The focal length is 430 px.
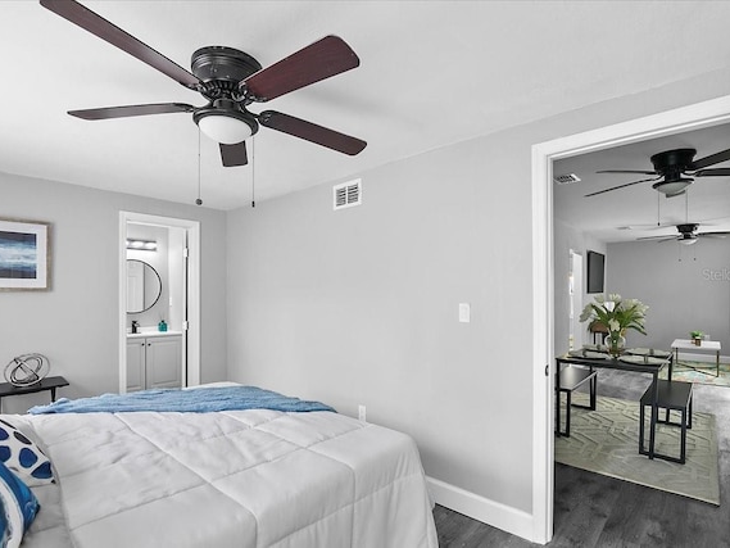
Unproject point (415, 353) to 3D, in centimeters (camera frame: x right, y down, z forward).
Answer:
(35, 56, 301)

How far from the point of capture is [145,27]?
1.58 m

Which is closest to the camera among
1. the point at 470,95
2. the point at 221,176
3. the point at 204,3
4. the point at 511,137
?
the point at 204,3

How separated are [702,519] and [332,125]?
3.21 metres

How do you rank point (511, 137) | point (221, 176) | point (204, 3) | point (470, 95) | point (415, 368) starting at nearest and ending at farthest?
1. point (204, 3)
2. point (470, 95)
3. point (511, 137)
4. point (415, 368)
5. point (221, 176)

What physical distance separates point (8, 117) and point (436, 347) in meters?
2.86

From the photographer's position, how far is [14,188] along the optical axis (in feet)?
11.3

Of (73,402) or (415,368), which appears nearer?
(73,402)

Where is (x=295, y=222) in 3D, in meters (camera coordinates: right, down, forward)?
(-0.65, -0.48, 3.99)

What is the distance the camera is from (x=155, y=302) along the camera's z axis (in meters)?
5.58

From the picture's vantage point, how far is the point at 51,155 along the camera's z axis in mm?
2990

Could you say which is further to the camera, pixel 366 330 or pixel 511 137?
pixel 366 330

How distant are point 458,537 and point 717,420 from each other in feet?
12.5

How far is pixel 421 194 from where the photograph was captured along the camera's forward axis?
117 inches

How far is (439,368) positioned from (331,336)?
3.61ft

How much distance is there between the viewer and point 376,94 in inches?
83.5

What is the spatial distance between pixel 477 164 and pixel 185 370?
12.2 ft

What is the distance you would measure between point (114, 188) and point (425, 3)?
3.47 metres

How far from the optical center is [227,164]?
228 centimetres

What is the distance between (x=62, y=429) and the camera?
77.8 inches

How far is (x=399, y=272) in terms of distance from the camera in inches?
122

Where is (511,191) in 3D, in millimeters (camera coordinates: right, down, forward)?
(856, -481, 2529)

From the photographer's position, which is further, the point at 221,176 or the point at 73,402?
the point at 221,176
